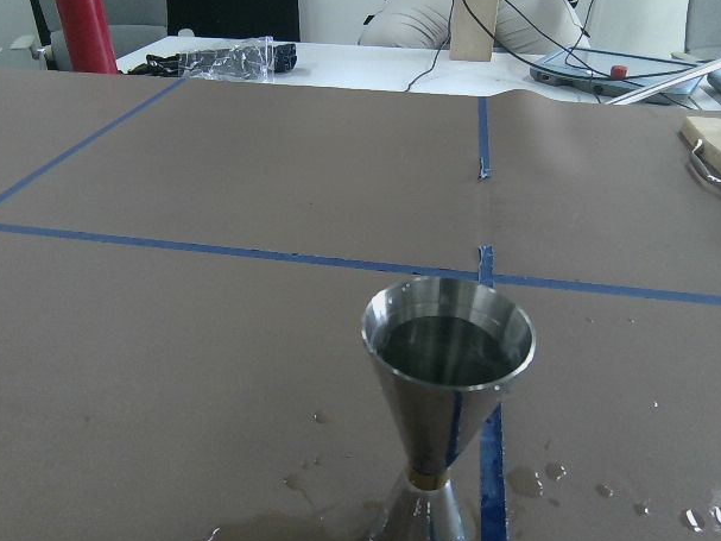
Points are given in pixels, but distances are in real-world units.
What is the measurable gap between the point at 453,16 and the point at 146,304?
1076mm

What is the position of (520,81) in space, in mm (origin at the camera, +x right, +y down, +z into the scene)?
(324, -382, 1116)

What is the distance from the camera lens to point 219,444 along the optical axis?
0.262 meters

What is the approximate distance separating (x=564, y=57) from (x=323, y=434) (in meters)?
1.120

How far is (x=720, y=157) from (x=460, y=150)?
24.0 cm

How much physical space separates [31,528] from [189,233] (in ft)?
0.776

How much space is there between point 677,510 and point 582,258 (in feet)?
0.648

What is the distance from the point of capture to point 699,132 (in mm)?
557

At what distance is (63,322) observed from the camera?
335mm

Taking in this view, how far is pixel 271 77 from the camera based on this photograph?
1064 millimetres

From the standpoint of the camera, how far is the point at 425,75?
1.145 m

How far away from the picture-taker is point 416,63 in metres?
1.223

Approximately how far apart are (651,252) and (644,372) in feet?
0.439

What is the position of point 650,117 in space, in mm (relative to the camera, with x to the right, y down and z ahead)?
(337, -178, 639)

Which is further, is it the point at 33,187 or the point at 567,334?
the point at 33,187

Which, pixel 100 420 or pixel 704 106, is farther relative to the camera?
pixel 704 106

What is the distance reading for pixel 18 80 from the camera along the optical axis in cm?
75.4

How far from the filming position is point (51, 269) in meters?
0.381

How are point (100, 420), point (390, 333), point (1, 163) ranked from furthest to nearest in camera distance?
point (1, 163) → point (100, 420) → point (390, 333)

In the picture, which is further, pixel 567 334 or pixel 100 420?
pixel 567 334

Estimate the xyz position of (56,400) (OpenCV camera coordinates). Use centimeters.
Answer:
(-15.6, 6.7, 28.4)

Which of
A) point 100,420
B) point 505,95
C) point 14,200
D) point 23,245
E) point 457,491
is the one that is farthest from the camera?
point 505,95

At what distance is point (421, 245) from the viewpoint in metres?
0.409
